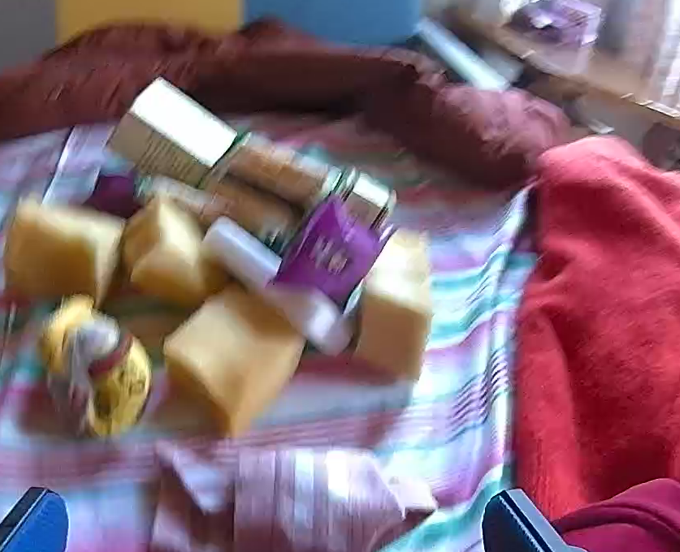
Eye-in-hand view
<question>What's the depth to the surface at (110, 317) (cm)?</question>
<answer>Maybe 27.3 cm.</answer>
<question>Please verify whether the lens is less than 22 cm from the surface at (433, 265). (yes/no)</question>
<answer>no</answer>
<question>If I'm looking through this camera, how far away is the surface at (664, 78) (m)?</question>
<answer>Roughly 1.167 m from the viewpoint.</answer>
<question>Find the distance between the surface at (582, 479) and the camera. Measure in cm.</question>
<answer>Roughly 22.0 cm from the viewpoint.</answer>
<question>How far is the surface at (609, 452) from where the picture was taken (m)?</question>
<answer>Depth: 0.221 m.</answer>
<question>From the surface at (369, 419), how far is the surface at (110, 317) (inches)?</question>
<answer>Looks like 6.3 in.</answer>
